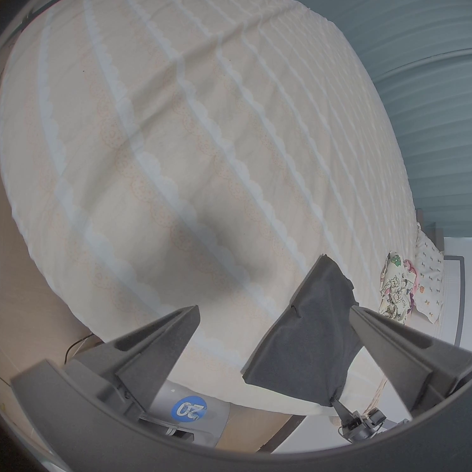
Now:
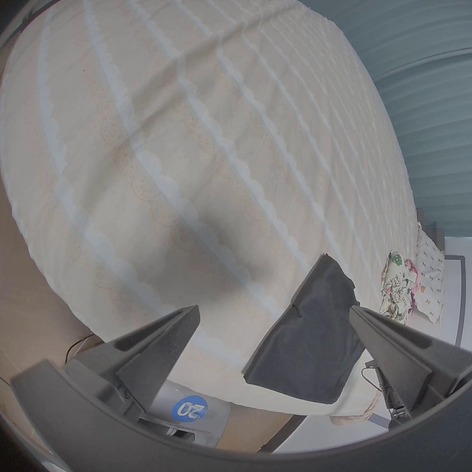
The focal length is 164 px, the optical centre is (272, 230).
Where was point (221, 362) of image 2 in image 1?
[220, 362]
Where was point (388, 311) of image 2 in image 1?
[387, 312]
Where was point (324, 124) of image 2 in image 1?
[323, 125]
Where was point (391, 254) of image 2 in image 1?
[390, 255]
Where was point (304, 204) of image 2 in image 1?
[303, 204]
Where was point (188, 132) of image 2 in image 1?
[188, 133]
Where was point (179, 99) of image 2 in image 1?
[178, 101]
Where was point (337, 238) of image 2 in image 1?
[336, 239]
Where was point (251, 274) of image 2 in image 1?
[250, 274]
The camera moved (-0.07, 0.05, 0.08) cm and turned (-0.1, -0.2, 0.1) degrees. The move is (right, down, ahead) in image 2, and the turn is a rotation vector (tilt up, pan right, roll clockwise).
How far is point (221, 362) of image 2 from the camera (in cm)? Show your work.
Same point in image 1: (220, 362)
Lens distortion: too large to triangulate
Depth ~ 15.0 cm
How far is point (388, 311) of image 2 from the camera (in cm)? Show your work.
Same point in image 1: (387, 312)
Lens distortion: too large to triangulate
Depth ~ 46.8 cm
